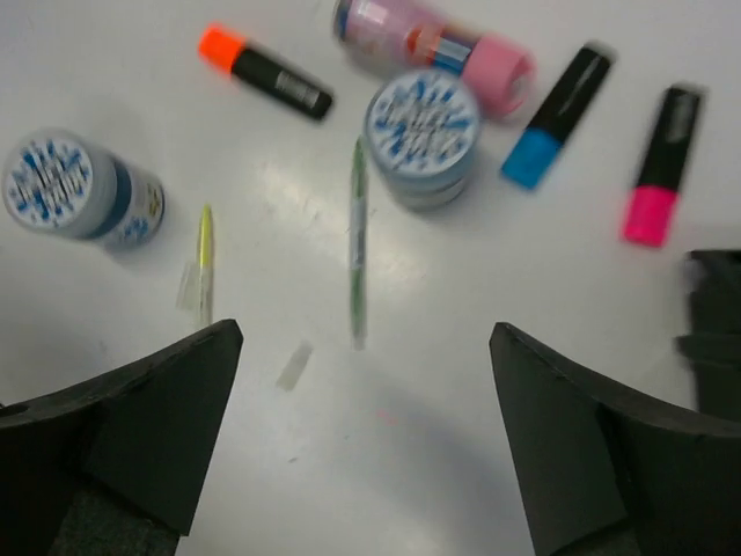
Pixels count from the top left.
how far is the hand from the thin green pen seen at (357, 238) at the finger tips 6.8in.
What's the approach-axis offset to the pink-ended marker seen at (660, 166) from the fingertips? 6.1in.
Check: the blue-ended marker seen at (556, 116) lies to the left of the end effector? No.
